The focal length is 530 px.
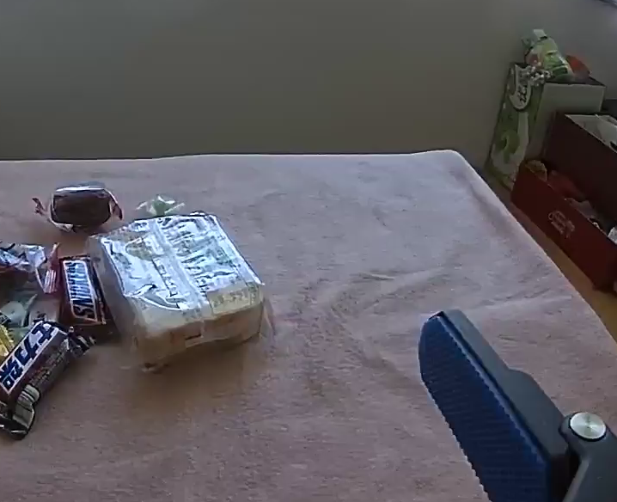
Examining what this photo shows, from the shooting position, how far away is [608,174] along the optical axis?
832mm

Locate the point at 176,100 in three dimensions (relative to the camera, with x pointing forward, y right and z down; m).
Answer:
(0.863, -0.225, -0.259)

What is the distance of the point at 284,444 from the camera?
0.881 feet

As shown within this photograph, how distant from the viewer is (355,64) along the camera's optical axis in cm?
91.1

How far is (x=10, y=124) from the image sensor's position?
2.648 feet

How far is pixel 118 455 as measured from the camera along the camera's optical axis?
9.72 inches

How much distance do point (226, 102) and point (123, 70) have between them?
189 mm

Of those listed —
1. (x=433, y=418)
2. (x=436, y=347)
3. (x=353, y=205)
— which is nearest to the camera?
(x=436, y=347)

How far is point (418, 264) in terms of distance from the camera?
410 mm

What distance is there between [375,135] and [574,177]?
0.406 m

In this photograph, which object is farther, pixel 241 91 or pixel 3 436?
pixel 241 91

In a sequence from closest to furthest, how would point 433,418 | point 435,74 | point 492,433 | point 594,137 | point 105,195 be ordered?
point 492,433 → point 433,418 → point 105,195 → point 594,137 → point 435,74

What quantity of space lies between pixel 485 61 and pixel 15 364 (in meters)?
0.987

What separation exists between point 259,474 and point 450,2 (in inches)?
35.36

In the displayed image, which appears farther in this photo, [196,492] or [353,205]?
[353,205]

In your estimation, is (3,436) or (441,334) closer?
(441,334)

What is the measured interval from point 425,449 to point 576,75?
930 millimetres

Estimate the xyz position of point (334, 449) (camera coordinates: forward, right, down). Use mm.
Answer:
(271, 18, 106)

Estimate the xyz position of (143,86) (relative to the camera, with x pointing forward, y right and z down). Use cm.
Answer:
(83.5, -27.8, -27.8)

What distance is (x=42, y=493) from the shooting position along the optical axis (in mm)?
218

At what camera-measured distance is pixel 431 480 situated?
0.258m

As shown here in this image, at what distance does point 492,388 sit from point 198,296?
0.232 meters

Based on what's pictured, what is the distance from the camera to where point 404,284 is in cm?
38.9
